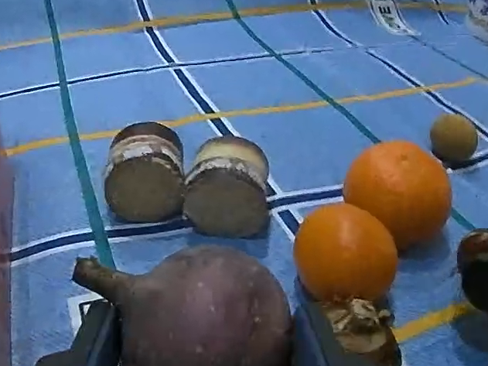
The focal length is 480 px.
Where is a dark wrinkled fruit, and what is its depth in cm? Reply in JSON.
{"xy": [207, 320], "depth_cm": 10.5}
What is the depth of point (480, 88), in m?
0.305
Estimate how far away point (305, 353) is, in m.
0.105
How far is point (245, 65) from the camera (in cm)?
32.9
